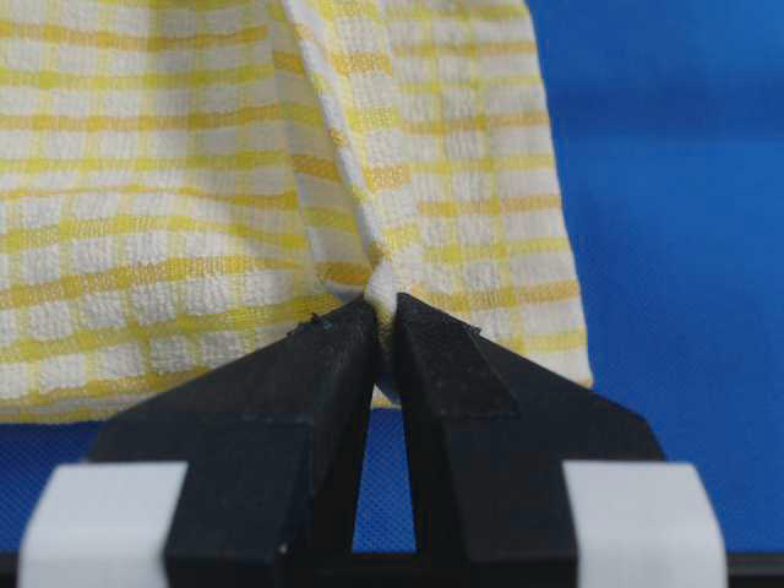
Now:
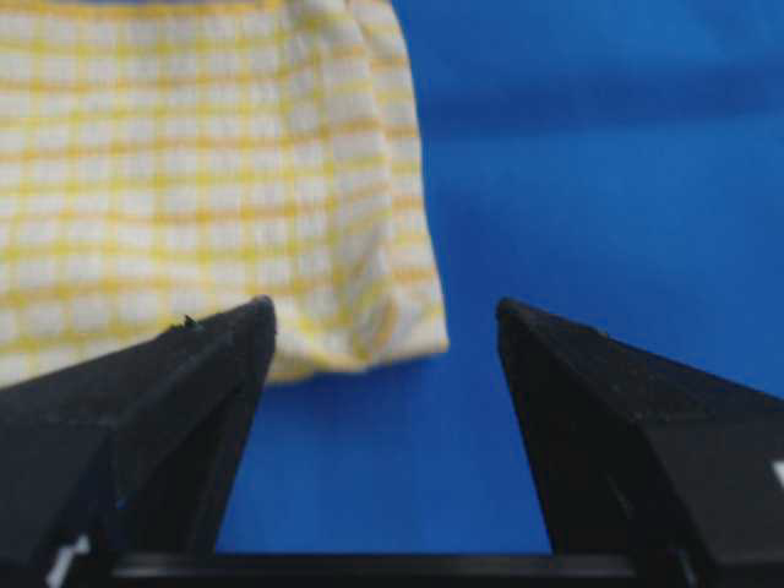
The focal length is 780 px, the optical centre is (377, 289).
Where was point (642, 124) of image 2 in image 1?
out of view
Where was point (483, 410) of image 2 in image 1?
hidden
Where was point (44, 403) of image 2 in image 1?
on the gripper
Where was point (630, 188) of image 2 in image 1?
out of view
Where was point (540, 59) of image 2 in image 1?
[690, 57]
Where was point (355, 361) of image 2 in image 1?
hidden
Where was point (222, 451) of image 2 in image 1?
on the gripper
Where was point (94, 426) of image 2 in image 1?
on the gripper
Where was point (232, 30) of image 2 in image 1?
out of view
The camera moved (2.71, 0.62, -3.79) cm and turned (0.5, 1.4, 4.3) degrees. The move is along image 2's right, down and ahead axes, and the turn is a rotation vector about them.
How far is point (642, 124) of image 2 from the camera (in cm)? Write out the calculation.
Match in image 1: out of view, so can't triangulate
Estimated depth ≈ 28.0 cm
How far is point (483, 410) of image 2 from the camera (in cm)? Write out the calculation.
Match in image 1: hidden, so can't triangulate
Estimated depth ≈ 24.1 cm
